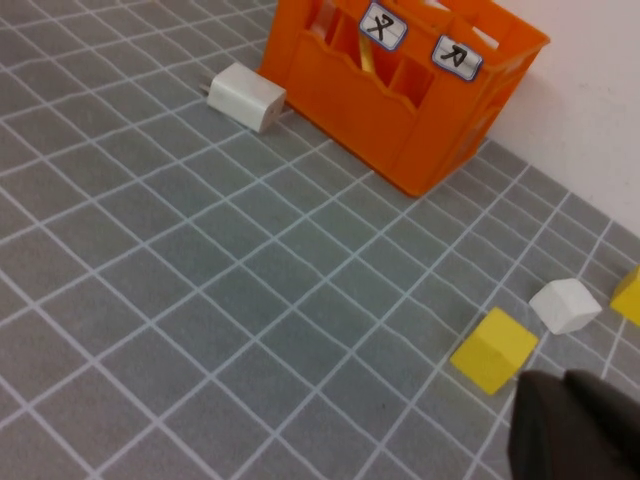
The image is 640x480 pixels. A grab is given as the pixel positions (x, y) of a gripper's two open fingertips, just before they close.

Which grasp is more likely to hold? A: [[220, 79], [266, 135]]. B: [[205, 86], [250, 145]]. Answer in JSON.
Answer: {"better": "A", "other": "slips"}

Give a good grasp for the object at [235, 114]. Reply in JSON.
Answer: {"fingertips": [[191, 88], [278, 140]]}

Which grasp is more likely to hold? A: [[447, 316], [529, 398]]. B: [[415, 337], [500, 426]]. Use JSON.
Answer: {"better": "A", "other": "misses"}

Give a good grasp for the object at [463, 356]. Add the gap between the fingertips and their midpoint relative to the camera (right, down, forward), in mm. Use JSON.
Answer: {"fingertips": [[451, 330], [520, 386]], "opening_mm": 58, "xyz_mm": [115, 72, 419]}

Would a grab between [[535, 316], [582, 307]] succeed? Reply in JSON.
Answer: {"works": true}

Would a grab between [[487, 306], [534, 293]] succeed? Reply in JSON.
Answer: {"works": false, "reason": "finger_hits_object"}

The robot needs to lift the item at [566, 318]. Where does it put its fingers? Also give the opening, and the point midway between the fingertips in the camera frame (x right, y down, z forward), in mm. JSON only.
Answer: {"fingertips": [[517, 282], [602, 341]], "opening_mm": 77, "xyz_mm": [192, 46, 486]}

